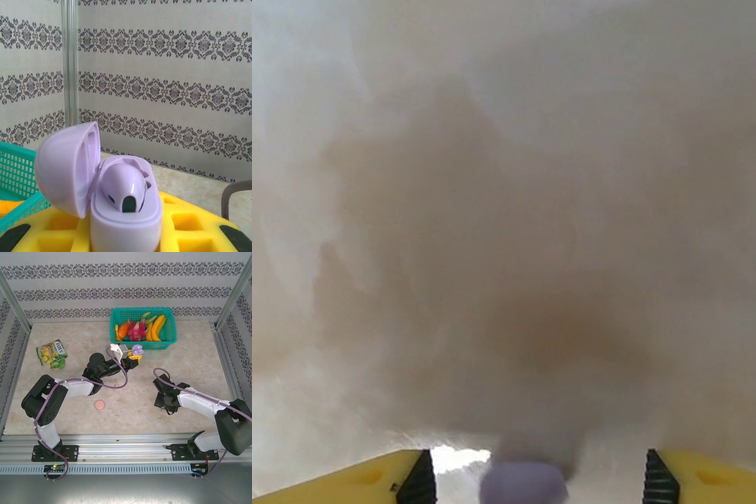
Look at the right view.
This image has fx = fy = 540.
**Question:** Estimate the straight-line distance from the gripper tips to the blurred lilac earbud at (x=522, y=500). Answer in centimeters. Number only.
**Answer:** 0.9

